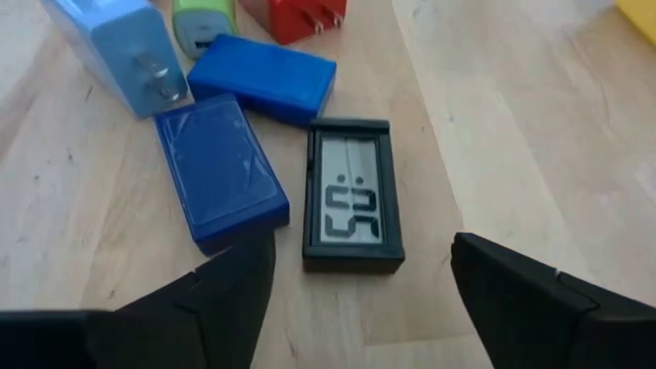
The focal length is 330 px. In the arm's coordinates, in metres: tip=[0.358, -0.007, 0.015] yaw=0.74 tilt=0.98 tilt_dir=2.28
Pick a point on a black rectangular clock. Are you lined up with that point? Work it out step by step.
Black rectangular clock: at (352, 229)
Spot straight below the gripper: (359, 249)
Gap right in the image ≈ -0.002 m
Gap up in the image ≈ 0.008 m
Image right, in the arm's axes = (cos(yaw), sin(yaw)) = (cos(0.74), sin(0.74)) = (0.738, 0.674)
Image up, in the arm's axes = (-sin(yaw), cos(yaw)) = (-0.674, 0.738)
Move = gap right * image right + gap up * image up = -0.002 * (0.738, 0.674) + 0.008 * (-0.674, 0.738) = (-0.007, 0.005) m
Target = tip + move = (0.358, -0.007) + (-0.007, 0.005) = (0.351, -0.002) m
Length of the move = sqrt((-0.007)^2 + 0.005^2) = 0.009 m
Lined up (within 0.02 m)? 0.009 < 0.02, so yes
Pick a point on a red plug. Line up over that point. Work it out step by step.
Red plug: at (294, 19)
Spot straight below the gripper: (359, 249)
Gap right in the image ≈ -0.031 m
Gap up in the image ≈ 0.130 m
Image right, in the arm's axes = (cos(yaw), sin(yaw)) = (cos(0.74), sin(0.74)) = (0.738, 0.674)
Image up, in the arm's axes = (-sin(yaw), cos(yaw)) = (-0.674, 0.738)
Move = gap right * image right + gap up * image up = -0.031 * (0.738, 0.674) + 0.130 * (-0.674, 0.738) = (-0.110, 0.075) m
Target = tip + move = (0.358, -0.007) + (-0.110, 0.075) = (0.248, 0.068) m
Length of the move = sqrt((-0.110)^2 + 0.075^2) = 0.133 m
Lined up before moving (within 0.02 m)? 0.133 >= 0.02, so no
